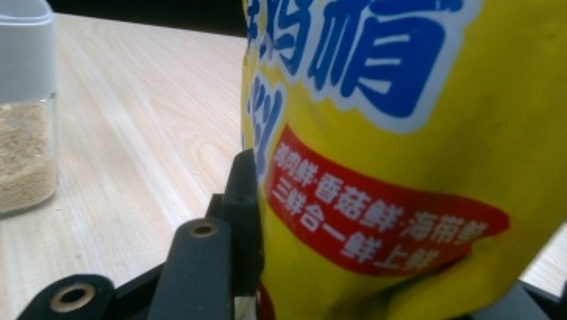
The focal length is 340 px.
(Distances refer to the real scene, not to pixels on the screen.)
What's the distance between the spot at (206,61) and the spot at (197,69)? Reply in plain English. Approximately 4.3 centimeters.
Which has more distance from the camera: the spot at (206,61) or the spot at (88,116)? Reply in plain English. Probably the spot at (206,61).
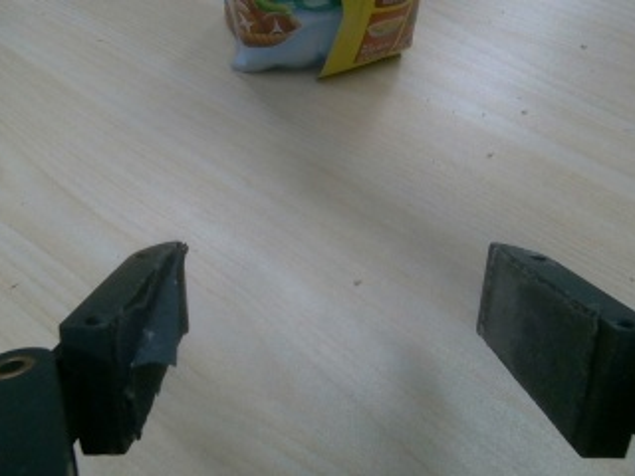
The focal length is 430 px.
What's the distance between the spot at (264,145) and the spot at (598,28)? Reply in plain English. Approximately 17.4 centimeters.
Which has more distance from the camera: the spot at (264,145) or the spot at (50,258)? Reply in plain English. Probably the spot at (264,145).
